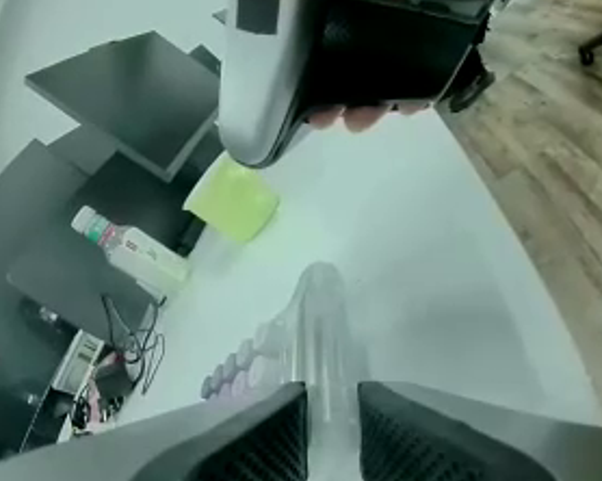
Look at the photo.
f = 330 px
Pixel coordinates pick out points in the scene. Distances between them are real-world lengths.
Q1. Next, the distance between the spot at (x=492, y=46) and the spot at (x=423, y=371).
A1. Approx. 221.3 centimeters.

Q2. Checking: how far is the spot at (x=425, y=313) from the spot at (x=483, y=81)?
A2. Approx. 174.6 centimeters.

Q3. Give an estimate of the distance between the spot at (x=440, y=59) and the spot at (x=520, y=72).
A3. Approx. 171.2 centimeters.

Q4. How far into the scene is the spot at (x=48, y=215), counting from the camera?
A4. Approx. 65.4 centimeters.

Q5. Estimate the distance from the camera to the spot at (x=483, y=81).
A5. Approx. 140.7 centimeters.

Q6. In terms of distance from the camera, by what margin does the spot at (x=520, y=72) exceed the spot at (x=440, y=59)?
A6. Approx. 116.1 centimeters.

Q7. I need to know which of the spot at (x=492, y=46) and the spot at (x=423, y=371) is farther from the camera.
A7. The spot at (x=492, y=46).

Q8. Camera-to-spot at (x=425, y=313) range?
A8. Approx. 15.0 centimeters.

